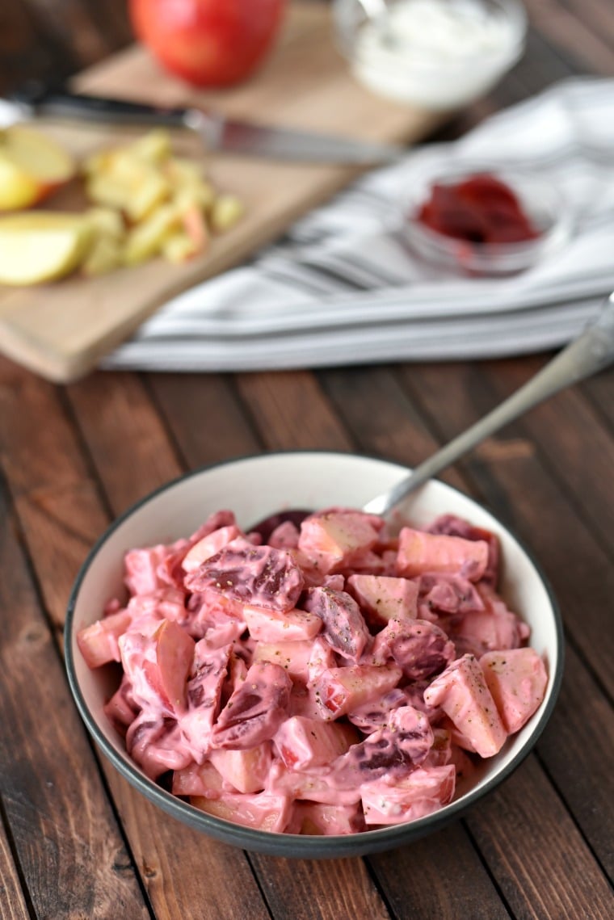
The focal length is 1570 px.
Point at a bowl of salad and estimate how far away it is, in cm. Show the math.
Location: (312, 654)
Opposite edges: (65, 632), (559, 673)
Span in pixels = √((559 − 65)² + (673 − 632)²) = 496 px
Real span ≈ 15.5 cm
Distance from the camera = focal length × real span ÷ span in pixels = 1570 × 15.5 ÷ 496 = 49.1 cm
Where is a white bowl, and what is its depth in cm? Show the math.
Location: (250, 507)
Opposite edges: (80, 573), (559, 661)
Span in pixels = √((559 − 80)² + (661 − 573)²) = 487 px
Real span ≈ 16.6 cm
Distance from the camera = focal length × real span ÷ span in pixels = 1570 × 16.6 ÷ 487 = 53.5 cm
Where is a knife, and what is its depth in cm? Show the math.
Location: (204, 129)
Opposite edges: (11, 96), (397, 159)
Span in pixels = √((397 − 11)² + (159 − 96)²) = 391 px
Real span ≈ 19.3 cm
Distance from the camera = focal length × real span ÷ span in pixels = 1570 × 19.3 ÷ 391 = 77.5 cm
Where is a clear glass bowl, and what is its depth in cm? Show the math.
Location: (489, 253)
Opposite edges: (401, 233), (571, 220)
Span in pixels = √((571 − 401)² + (233 − 220)²) = 170 px
Real span ≈ 7.7 cm
Distance from the camera = focal length × real span ÷ span in pixels = 1570 × 7.7 ÷ 170 = 71.1 cm
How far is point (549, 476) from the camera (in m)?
0.633
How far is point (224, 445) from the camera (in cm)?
63.9
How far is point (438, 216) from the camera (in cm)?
70.8
